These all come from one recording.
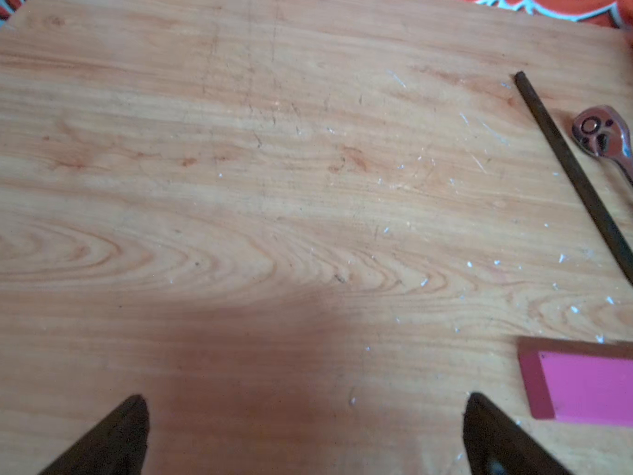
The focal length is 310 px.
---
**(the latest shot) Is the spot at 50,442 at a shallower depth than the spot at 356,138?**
Yes

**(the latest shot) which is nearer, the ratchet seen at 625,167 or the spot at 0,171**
The spot at 0,171.

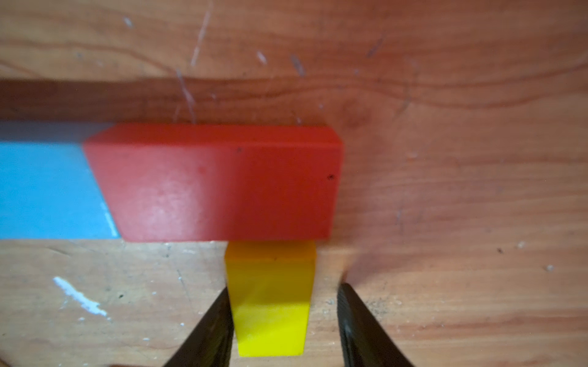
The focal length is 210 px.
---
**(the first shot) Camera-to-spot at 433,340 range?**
16.8 cm from the camera.

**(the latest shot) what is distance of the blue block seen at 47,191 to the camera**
Maybe 5.2 cm.

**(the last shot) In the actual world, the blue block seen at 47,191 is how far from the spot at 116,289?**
It comes to 6.2 cm.

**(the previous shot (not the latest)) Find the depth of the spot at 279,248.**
Estimated at 18.0 cm.

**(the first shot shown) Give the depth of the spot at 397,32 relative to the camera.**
Approximately 30.2 cm.

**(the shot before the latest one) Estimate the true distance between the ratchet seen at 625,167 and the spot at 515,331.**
Approximately 16.2 cm.

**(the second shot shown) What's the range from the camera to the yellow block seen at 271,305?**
Depth: 7.6 cm.

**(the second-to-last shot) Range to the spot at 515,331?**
The camera is 17.7 cm from the spot at 515,331.

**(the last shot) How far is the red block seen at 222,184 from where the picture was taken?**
Depth: 5.3 cm.

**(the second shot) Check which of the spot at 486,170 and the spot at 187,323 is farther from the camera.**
Probably the spot at 187,323.

